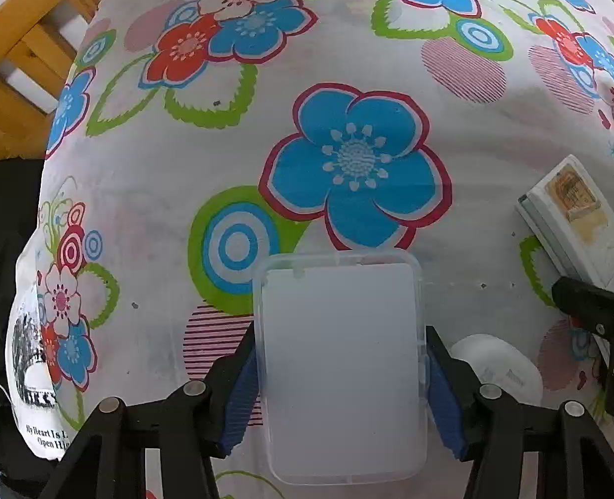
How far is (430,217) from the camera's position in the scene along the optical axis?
12.7 cm

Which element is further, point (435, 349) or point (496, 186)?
point (496, 186)

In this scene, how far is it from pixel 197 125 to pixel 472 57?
0.167 meters

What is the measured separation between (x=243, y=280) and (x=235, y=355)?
44 millimetres

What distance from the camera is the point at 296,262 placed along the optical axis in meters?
0.101

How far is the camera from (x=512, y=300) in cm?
11.6

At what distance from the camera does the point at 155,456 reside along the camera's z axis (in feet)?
0.395

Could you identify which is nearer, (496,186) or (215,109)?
(496,186)

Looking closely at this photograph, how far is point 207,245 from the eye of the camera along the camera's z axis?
0.136 meters

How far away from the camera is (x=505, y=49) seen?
0.141 meters

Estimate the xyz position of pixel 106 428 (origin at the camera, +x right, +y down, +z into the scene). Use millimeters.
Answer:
(-55, 46, 57)

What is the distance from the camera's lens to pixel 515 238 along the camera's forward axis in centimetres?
12.1

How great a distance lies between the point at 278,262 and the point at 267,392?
0.144 ft

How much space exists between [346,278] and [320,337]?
21 millimetres

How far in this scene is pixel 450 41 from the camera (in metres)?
0.145

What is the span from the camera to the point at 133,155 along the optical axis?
0.495 feet

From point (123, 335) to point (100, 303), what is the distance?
23 mm

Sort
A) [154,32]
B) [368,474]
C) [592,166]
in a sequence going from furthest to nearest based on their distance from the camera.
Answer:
[154,32] → [592,166] → [368,474]

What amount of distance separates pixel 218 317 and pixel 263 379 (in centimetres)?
4.5

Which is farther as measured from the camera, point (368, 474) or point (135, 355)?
point (135, 355)

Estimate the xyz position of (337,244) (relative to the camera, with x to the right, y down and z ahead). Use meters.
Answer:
(0.013, -0.002, 0.130)

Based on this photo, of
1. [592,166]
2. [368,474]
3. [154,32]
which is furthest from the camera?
[154,32]

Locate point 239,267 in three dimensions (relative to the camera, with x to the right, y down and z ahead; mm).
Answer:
(-30, 8, 132)
